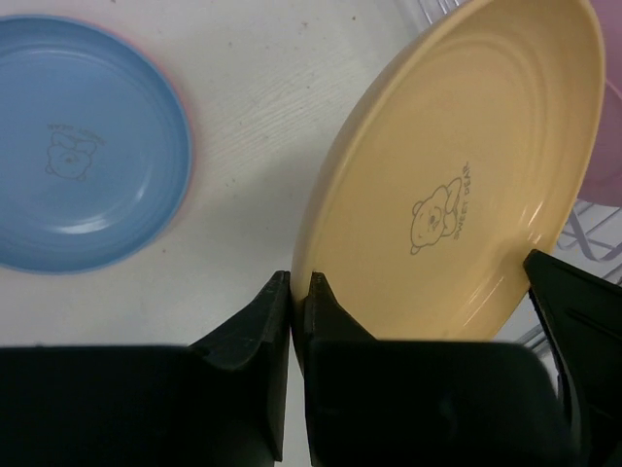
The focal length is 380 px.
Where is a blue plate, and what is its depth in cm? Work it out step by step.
Location: (95, 151)
Opposite edges: (95, 28), (95, 268)
Span in the image = 268 - 28 = 240 px
Real span: about 18.9 cm
Distance from the camera = focal length * real span / span in the image = 380 * 18.9 / 240 = 29.9 cm
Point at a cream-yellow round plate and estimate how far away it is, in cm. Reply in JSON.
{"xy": [454, 167], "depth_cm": 18.2}
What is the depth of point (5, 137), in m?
0.29
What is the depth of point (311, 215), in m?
0.12
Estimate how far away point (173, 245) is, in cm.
35.8
